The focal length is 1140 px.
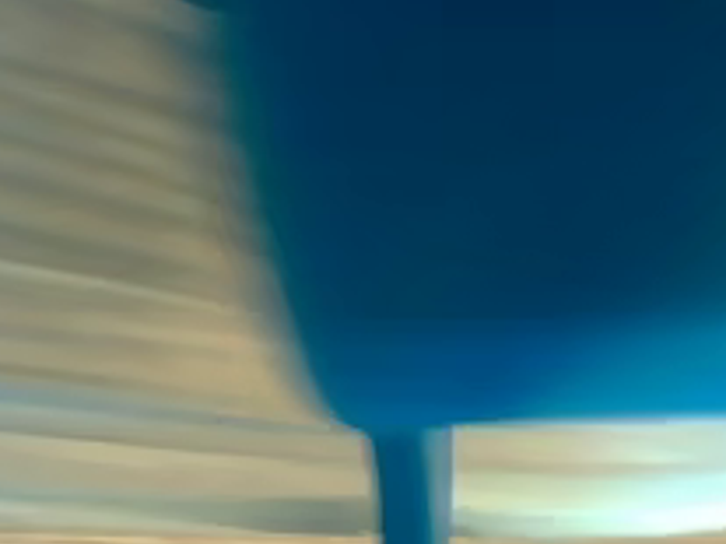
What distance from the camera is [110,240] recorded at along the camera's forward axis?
0.15 metres

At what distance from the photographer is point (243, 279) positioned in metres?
0.17

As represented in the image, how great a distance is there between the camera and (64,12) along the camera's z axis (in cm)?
12.6

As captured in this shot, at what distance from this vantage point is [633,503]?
249mm

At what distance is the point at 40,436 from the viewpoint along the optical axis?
0.577 feet

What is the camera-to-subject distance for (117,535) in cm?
20.1

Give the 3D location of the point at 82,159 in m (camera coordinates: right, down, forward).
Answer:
(-0.034, -0.014, 0.141)

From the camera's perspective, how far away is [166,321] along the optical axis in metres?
0.17

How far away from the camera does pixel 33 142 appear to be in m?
0.14

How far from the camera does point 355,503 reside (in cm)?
21.7
